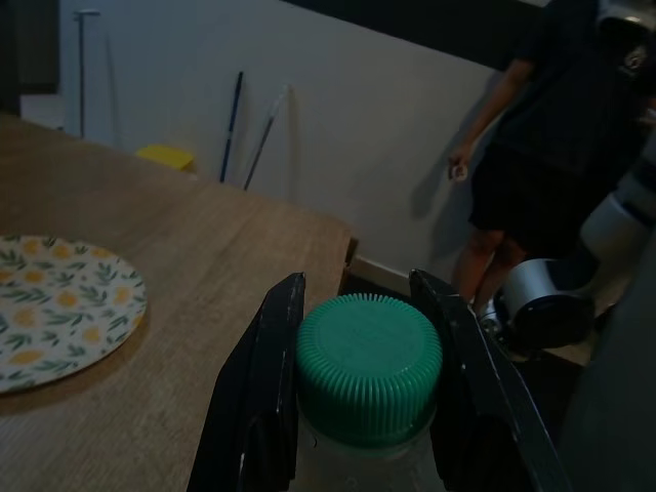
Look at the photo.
<question>I'm wondering whether the cap is less wide than 0.013 m. True or false?</question>
<answer>false</answer>
